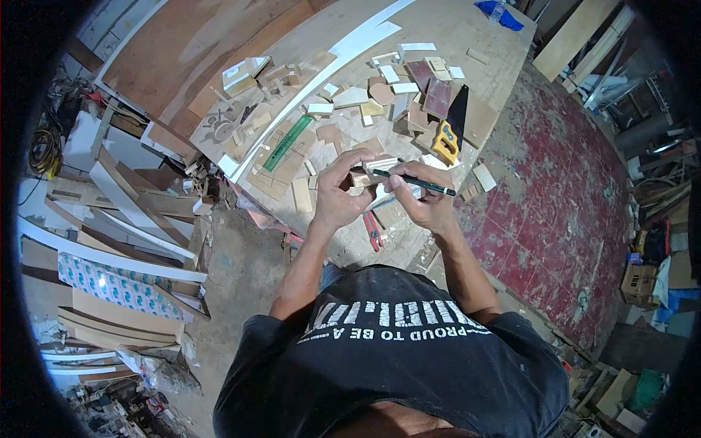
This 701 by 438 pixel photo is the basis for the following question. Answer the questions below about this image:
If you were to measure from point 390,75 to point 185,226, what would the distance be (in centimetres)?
182.9

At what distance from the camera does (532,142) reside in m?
1.380

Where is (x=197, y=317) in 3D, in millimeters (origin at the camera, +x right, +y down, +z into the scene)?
(-1409, 774, 1411)

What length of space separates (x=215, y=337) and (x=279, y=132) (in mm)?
1691

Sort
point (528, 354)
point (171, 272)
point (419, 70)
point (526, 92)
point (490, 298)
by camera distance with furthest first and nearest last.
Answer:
point (526, 92), point (171, 272), point (419, 70), point (490, 298), point (528, 354)

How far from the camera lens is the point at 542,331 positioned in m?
1.288

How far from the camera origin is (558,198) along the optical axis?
1346mm

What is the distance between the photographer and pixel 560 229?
1.327 meters

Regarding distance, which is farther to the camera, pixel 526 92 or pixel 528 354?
pixel 526 92

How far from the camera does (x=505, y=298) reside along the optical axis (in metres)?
1.371

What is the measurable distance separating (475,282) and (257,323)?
0.390 metres

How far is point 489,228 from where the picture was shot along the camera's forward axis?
1344 millimetres

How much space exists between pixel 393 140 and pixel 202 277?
1.747m

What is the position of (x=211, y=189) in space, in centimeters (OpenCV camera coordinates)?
(-121.7, -29.5, 148.8)

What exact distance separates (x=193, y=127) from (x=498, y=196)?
6.952 ft

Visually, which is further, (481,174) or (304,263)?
(481,174)

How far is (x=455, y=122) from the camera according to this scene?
2.403 feet

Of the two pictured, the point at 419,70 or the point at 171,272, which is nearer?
the point at 419,70

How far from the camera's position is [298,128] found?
0.776m

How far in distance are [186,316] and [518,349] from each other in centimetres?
214.4

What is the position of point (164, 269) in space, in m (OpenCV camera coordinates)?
(-1.486, 0.323, 1.162)

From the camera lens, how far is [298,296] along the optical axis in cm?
36.4

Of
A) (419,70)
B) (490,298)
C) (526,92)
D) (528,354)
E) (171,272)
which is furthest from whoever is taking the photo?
(526,92)
